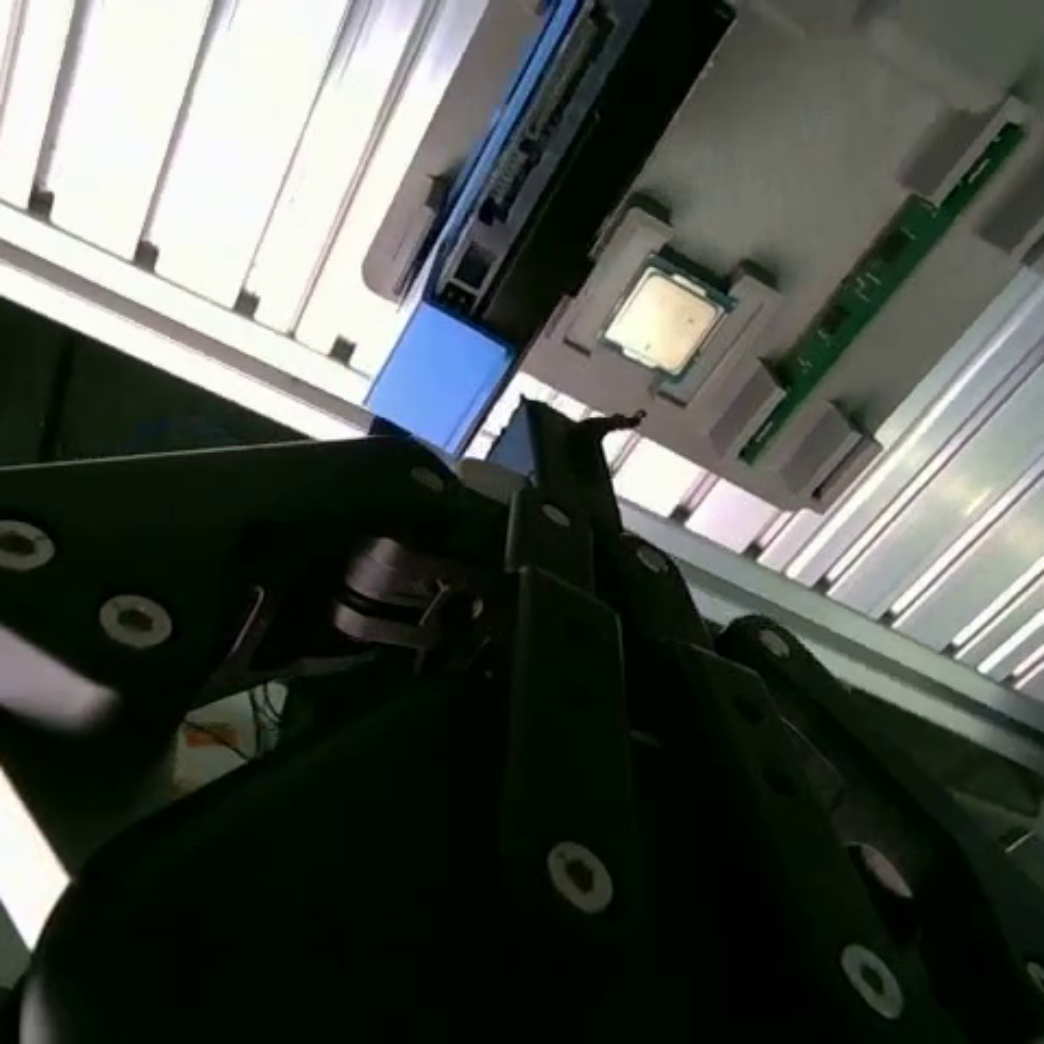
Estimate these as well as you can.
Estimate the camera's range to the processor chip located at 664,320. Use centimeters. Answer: 30.6 cm
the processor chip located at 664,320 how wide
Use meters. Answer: 0.032 m
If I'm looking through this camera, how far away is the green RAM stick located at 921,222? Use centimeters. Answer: 28.2 cm
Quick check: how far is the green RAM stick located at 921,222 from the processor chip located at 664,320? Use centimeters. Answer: 8.8 cm
